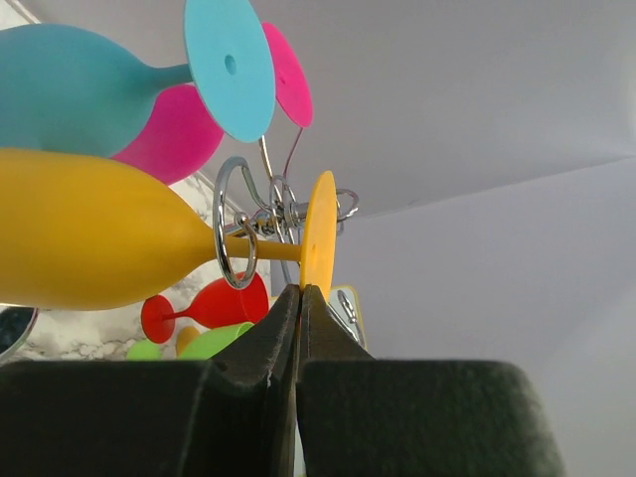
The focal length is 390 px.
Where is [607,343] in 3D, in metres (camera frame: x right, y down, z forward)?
(0.606, 0.211, 0.814)

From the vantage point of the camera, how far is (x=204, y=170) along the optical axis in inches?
31.82

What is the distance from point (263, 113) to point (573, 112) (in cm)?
74.5

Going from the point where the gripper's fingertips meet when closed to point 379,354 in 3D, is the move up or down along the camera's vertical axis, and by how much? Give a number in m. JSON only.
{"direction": "down", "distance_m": 0.250}

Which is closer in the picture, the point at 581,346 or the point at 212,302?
the point at 212,302

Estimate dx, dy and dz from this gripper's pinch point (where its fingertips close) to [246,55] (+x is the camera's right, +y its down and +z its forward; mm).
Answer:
(-31, -116, 50)

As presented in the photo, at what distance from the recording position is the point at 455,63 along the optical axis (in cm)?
59.0

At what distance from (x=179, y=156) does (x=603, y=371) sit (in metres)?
0.920

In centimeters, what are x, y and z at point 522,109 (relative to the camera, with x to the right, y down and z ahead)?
(36.6, -24.4, 70.4)

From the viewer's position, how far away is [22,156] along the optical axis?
0.123 meters

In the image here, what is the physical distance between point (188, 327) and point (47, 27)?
20.81 inches

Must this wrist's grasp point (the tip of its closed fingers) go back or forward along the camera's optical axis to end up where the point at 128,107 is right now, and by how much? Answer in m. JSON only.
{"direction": "forward", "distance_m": 0.060}

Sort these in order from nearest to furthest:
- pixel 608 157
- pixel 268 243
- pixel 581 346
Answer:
1. pixel 268 243
2. pixel 581 346
3. pixel 608 157

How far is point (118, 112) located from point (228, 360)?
0.604 feet

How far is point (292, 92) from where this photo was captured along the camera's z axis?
28.7 cm

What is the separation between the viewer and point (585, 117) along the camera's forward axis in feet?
2.434

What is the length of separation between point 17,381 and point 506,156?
0.943m

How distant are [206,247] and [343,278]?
2.979ft

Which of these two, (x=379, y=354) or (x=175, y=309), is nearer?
(x=175, y=309)

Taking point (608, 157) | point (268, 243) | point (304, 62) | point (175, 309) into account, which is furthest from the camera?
point (608, 157)

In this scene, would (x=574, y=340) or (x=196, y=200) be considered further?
(x=574, y=340)

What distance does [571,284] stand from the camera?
0.869 metres

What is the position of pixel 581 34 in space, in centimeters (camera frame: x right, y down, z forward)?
(37.7, -30.2, 55.7)

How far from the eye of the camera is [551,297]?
34.38 inches

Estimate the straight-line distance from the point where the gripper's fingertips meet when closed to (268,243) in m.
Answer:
0.023

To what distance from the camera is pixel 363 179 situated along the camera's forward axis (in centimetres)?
88.6

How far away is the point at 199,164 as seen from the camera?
1.069 feet
